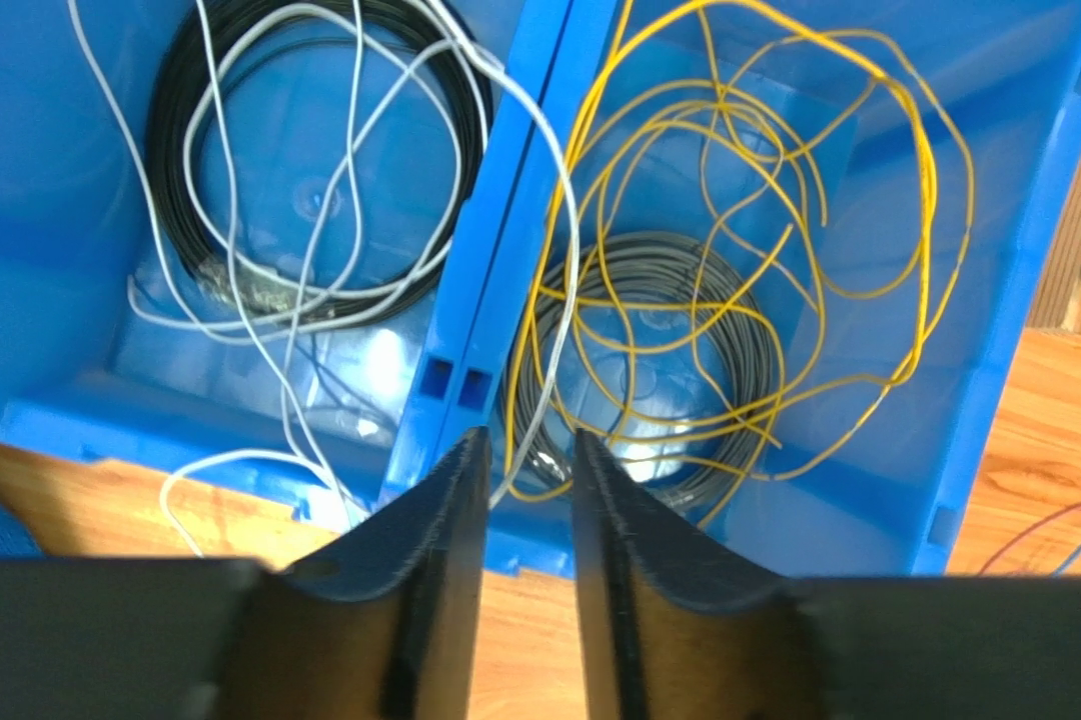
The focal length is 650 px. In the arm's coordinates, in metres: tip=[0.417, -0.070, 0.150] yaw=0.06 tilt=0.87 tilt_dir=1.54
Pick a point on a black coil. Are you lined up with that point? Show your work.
Black coil: pixel (169, 151)
Going straight down, the gripper lands at: (500, 406)
Offset right in the picture ≈ -0.130 m
Offset up in the picture ≈ 0.100 m
Picture right, in the arm's axes = (cos(yaw), sin(yaw)) = (cos(0.06), sin(0.06)) = (0.998, 0.060)
Picture up, in the arm's axes = (-sin(yaw), cos(yaw)) = (-0.060, 0.998)
Move = offset right × picture right + offset up × picture up = -0.130 × (0.998, 0.060) + 0.100 × (-0.060, 0.998) = (-0.136, 0.092) m
New position = tip + move = (0.417, -0.070) + (-0.136, 0.092) = (0.281, 0.022) m
Distance to move = √((-0.136)² + 0.092²) = 0.164 m
Lined up (within 0.02 m)? 0.164 ≥ 0.02, so no
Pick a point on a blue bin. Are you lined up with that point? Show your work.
Blue bin: pixel (1005, 301)
Going straight down, the gripper lands at: (500, 406)
Offset right in the picture ≈ 0.140 m
Offset up in the picture ≈ 0.039 m
Picture right, in the arm's axes = (cos(yaw), sin(yaw)) = (cos(0.06), sin(0.06)) = (0.998, 0.060)
Picture up, in the arm's axes = (-sin(yaw), cos(yaw)) = (-0.060, 0.998)
Move = offset right × picture right + offset up × picture up = 0.140 × (0.998, 0.060) + 0.039 × (-0.060, 0.998) = (0.137, 0.047) m
New position = tip + move = (0.417, -0.070) + (0.137, 0.047) = (0.554, -0.023) m
Distance to move = √(0.137² + 0.047²) = 0.145 m
Lined up (within 0.02 m)? 0.145 ≥ 0.02, so no
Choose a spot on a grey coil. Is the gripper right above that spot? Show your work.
Grey coil: pixel (733, 322)
Going straight down, the gripper lands at: (500, 406)
Offset right in the picture ≈ 0.099 m
Offset up in the picture ≈ 0.037 m
Picture right, in the arm's axes = (cos(yaw), sin(yaw)) = (cos(0.06), sin(0.06)) = (0.998, 0.060)
Picture up, in the arm's axes = (-sin(yaw), cos(yaw)) = (-0.060, 0.998)
Move = offset right × picture right + offset up × picture up = 0.099 × (0.998, 0.060) + 0.037 × (-0.060, 0.998) = (0.097, 0.043) m
New position = tip + move = (0.417, -0.070) + (0.097, 0.043) = (0.514, -0.027) m
Distance to move = √(0.097² + 0.043²) = 0.106 m
Lined up (within 0.02 m)? 0.106 ≥ 0.02, so no
